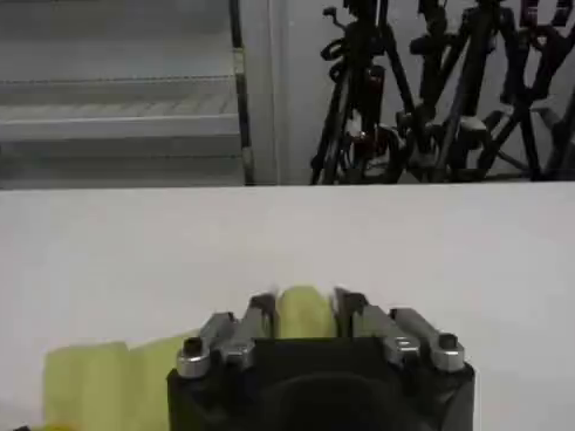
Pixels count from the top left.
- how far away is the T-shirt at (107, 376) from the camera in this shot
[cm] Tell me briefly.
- Around 19.1 cm.
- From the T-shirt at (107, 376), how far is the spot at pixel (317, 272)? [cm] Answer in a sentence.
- That's roughly 13.4 cm.
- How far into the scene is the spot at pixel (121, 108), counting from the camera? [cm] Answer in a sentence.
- I'd estimate 88.2 cm.
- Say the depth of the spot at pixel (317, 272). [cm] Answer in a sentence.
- I'd estimate 25.6 cm.
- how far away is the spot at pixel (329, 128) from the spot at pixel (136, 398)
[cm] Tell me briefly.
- roughly 99.0 cm
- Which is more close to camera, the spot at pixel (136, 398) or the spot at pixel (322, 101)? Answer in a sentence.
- The spot at pixel (136, 398) is in front.
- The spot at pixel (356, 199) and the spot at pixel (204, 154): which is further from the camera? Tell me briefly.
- the spot at pixel (204, 154)
